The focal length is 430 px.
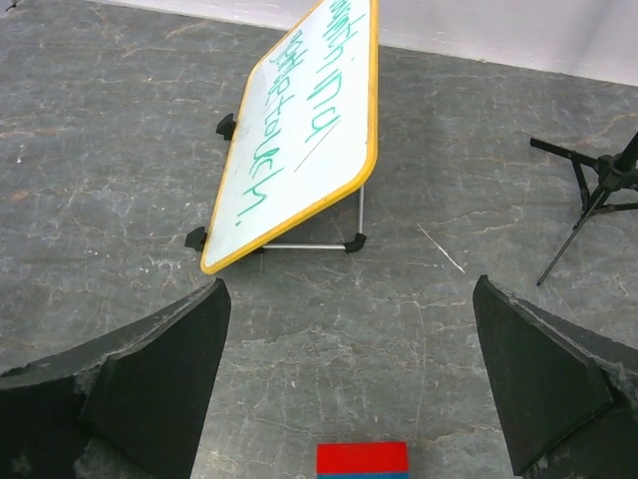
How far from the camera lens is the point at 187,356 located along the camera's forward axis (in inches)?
4.51

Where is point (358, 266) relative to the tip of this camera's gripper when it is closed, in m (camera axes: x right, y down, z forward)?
(0.027, 0.009, 0.266)

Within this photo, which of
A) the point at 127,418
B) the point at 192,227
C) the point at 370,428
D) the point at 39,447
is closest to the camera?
the point at 39,447

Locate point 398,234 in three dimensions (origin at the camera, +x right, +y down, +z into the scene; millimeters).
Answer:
(81, -6, 431)

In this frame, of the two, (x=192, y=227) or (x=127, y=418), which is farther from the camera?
(x=192, y=227)

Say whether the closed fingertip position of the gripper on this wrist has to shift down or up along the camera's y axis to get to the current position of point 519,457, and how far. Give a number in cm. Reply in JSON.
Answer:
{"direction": "down", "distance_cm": 3.8}

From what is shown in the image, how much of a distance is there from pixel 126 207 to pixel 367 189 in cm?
26.0

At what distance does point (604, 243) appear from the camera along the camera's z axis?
40.3cm

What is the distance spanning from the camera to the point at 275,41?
62.6cm

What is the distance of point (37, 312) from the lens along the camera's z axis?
42.0 centimetres

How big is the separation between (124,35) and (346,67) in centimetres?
46.5

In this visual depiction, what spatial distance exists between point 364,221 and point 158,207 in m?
0.222

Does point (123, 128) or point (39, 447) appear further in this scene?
point (123, 128)

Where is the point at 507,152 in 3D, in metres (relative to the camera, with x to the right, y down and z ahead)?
(0.217, -0.100, 0.478)

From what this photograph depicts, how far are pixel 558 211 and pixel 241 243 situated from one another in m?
0.322

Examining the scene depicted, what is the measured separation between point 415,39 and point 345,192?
0.439 metres

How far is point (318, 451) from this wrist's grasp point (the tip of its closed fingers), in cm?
20.3

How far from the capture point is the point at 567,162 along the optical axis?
462 millimetres

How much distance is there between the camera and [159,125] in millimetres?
548

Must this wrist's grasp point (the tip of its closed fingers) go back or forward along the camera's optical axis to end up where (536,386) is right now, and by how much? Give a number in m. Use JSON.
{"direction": "back", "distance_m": 0.055}

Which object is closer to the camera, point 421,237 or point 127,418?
point 127,418

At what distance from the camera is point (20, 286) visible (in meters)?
0.437

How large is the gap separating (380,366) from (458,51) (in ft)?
1.538

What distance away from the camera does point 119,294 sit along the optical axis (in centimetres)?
42.2

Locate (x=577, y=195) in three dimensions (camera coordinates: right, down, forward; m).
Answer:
(0.277, -0.048, 0.438)

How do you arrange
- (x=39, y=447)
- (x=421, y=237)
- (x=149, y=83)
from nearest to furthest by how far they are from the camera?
(x=39, y=447)
(x=421, y=237)
(x=149, y=83)

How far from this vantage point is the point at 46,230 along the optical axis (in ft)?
1.553
